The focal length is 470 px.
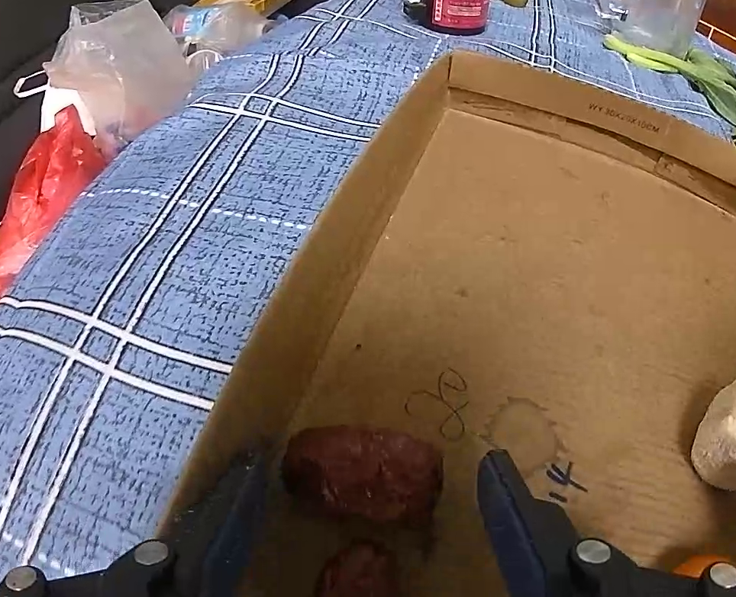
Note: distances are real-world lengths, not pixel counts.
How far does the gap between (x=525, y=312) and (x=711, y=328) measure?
9.3cm

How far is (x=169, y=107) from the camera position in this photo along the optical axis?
61.3 cm

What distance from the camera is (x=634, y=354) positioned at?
159 millimetres

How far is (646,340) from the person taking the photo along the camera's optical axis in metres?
0.162

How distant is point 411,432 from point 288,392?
0.131 feet

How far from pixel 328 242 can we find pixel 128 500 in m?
0.107

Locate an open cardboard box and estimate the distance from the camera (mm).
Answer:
(528, 251), 188 mm

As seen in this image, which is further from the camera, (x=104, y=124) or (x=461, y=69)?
(x=104, y=124)

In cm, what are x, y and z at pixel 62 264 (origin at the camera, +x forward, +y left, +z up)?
(17.3, 13.2, 1.7)

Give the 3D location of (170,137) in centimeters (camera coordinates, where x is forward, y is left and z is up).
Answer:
(22.9, 10.6, 8.9)

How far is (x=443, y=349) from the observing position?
0.523ft

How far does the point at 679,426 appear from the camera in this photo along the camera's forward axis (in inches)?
5.53

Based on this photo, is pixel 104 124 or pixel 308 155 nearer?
pixel 308 155

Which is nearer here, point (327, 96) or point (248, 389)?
point (248, 389)

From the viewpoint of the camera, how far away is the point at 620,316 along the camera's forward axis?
6.66 inches

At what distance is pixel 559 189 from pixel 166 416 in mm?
200

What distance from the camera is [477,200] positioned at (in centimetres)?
20.6

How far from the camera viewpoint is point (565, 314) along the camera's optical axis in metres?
0.169
